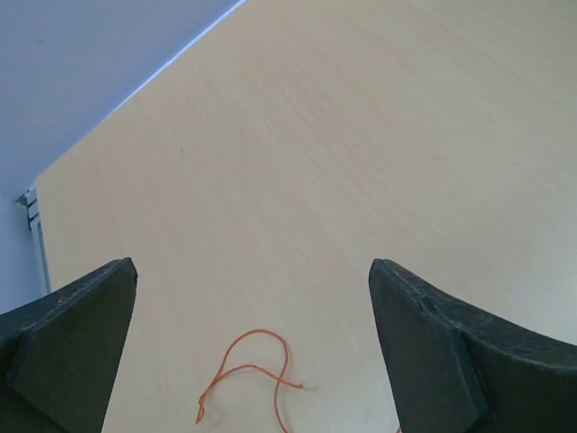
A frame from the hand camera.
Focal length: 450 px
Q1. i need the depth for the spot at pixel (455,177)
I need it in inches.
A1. 14.2 inches or so.

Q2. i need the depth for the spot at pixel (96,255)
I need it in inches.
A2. 19.7 inches or so.

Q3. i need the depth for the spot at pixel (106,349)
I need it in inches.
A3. 4.9 inches or so.

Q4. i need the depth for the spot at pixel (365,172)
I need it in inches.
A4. 15.7 inches or so.

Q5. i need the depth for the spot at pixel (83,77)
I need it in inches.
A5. 22.8 inches or so.

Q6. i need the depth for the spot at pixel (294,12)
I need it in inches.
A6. 21.2 inches or so.

